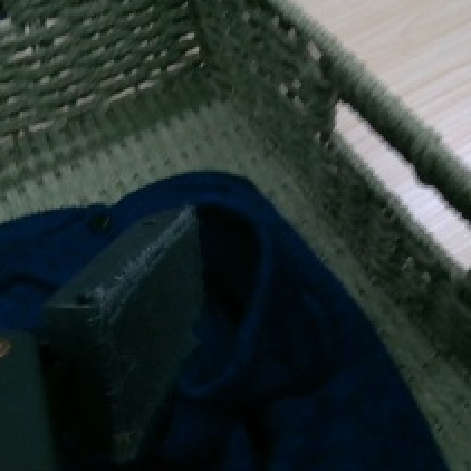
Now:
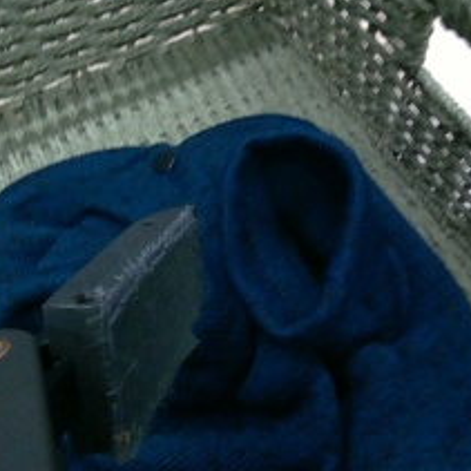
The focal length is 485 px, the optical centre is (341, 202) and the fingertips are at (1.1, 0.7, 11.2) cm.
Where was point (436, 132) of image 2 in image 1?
[351, 190]
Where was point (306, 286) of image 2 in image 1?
[223, 347]
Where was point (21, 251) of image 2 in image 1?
out of view
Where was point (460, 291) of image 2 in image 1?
[379, 338]
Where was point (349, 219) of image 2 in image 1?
[258, 283]
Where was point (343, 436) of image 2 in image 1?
out of view
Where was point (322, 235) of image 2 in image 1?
[241, 295]
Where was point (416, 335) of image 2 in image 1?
[335, 384]
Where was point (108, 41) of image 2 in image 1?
[49, 102]
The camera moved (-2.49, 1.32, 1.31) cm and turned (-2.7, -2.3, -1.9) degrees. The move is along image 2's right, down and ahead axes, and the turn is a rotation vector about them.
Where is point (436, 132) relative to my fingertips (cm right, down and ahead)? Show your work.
Same point in image 1: (351, 190)
Lens distortion: small
Corrected for the turn = (351, 190) rotated by (2.7, 2.3, 1.9) degrees = (371, 168)
Disparity in x = 371 - 436 = -65 px
Pixels from centre = 371 - 341 = 30 px
Depth = (focal length × move right - pixels from centre × move ahead) / disparity = (485 × (-2.49) - 30 × 1.31) / (-65) = (-1207.65 - 39.3) / (-65) = -1246.95 / (-65) = 19.2 cm
Right of the camera = (x - centre x) × depth / focal length = (436 - 341) × 19.2 / 485 = 3.8 cm
Down from the camera = (y - centre y) × depth / focal length = (132 - 202) × 19.2 / 485 = -2.8 cm
From the fingertips = (right, down, depth) - fingertips = (3.8, -2.8, 19.2) - (1.1, 0.7, 11.2) = (2.7, -3.5, 8.0) cm
If I closed now, would that point be between the fingertips? no
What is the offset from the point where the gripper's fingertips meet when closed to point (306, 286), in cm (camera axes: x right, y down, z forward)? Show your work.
Same point in image 1: (223, 347)
Lens distortion: small
Corrected for the turn = (223, 347) rotated by (2.7, 2.3, 1.9) degrees = (241, 318)
Disparity in x = 241 - 306 = -65 px
Pixels from centre = 241 - 341 = -100 px
Depth = (focal length × move right - pixels from centre × move ahead) / disparity = (485 × (-2.49) - (-100) × 1.31) / (-65) = (-1207.65 - (-131)) / (-65) = -1076.65 / (-65) = 16.6 cm
Right of the camera = (x - centre x) × depth / focal length = (306 - 341) × 16.6 / 485 = -1.2 cm
Down from the camera = (y - centre y) × depth / focal length = (286 - 202) × 16.6 / 485 = 2.9 cm
From the fingertips = (right, down, depth) - fingertips = (-1.2, 2.9, 16.6) - (1.1, 0.7, 11.2) = (-2.3, 2.2, 5.4) cm
If I closed now, would that point be between the fingertips? no
